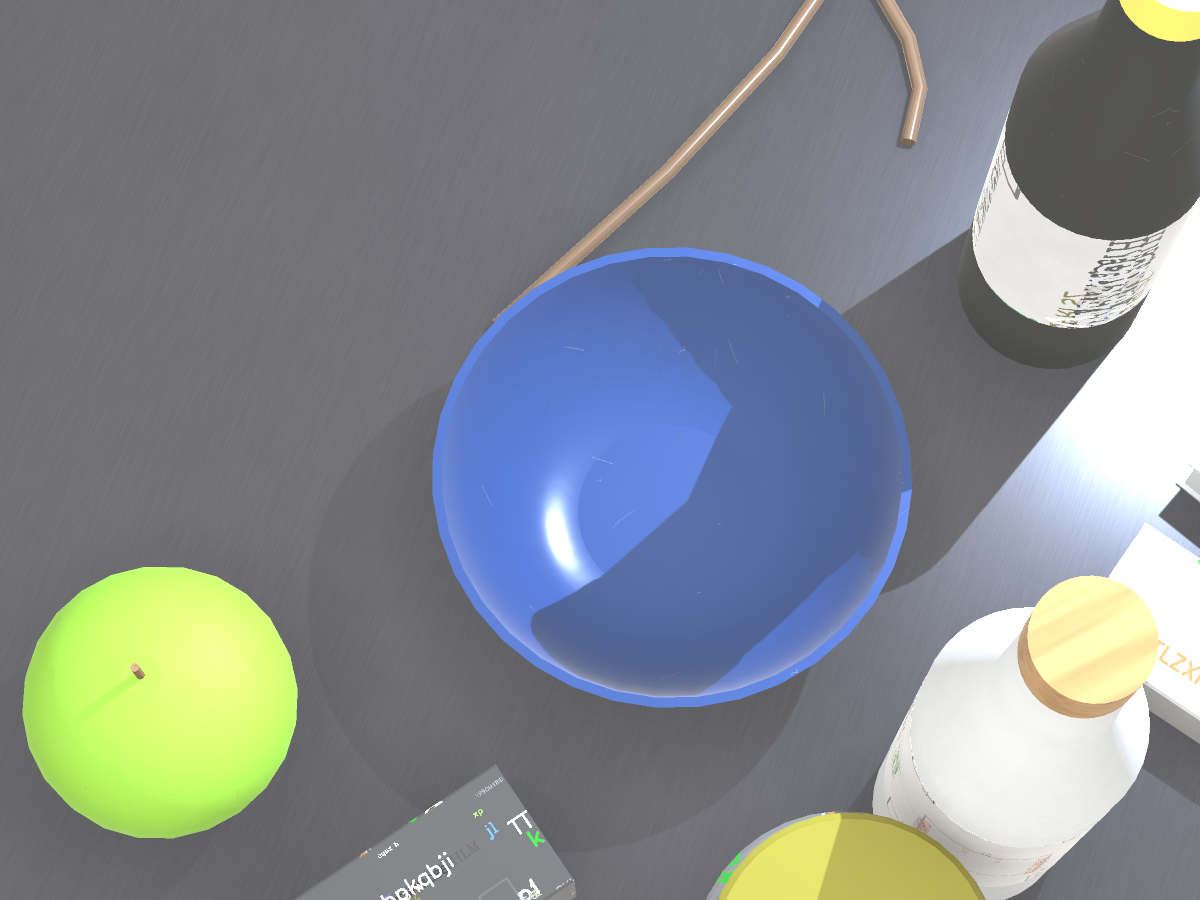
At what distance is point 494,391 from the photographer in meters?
0.862

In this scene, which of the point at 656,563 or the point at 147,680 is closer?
the point at 147,680

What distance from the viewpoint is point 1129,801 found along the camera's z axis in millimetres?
856

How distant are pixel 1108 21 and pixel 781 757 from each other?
26.3cm

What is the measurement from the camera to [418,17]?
0.934 metres

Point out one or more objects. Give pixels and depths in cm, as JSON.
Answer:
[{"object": "bottle", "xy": [1026, 732], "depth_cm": 67.5}]

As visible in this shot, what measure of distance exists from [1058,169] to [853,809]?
215 mm

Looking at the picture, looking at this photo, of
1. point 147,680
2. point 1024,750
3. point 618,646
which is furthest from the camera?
point 618,646

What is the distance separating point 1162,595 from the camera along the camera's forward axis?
85.0 cm

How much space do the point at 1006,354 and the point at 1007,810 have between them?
226 mm

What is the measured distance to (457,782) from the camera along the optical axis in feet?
2.817

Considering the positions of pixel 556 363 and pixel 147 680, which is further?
pixel 556 363

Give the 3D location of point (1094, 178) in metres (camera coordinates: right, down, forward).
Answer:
(0.135, -0.074, 0.757)

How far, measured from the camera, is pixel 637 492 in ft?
2.891

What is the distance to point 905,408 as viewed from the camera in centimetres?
89.3

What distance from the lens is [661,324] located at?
2.883 ft

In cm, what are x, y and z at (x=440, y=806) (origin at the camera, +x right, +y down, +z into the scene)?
(-4.7, 10.5, 82.1)

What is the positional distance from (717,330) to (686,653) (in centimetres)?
10.3
